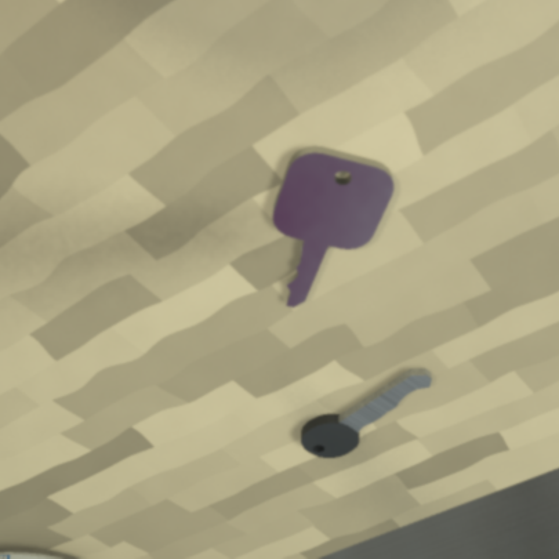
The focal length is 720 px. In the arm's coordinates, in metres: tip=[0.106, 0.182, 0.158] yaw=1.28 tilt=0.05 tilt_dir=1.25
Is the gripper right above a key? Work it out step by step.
Key: at (329, 207)
Spot straight below the gripper: (314, 208)
Gap right in the image ≈ 0.003 m
Gap up in the image ≈ 0.000 m
Image right, in the arm's axes = (cos(yaw), sin(yaw)) = (cos(1.28), sin(1.28)) = (0.287, 0.958)
Image up, in the arm's axes = (-sin(yaw), cos(yaw)) = (-0.958, 0.287)
Move = gap right × image right + gap up × image up = 0.003 × (0.287, 0.958) + 0.000 × (-0.958, 0.287) = (0.001, 0.003) m
Goal = tip + move = (0.106, 0.182) + (0.001, 0.003) = (0.107, 0.185) m
Length of the move = √(0.001² + 0.003²) = 0.003 m
Lined up (within 0.02 m)? 0.003 < 0.02, so yes
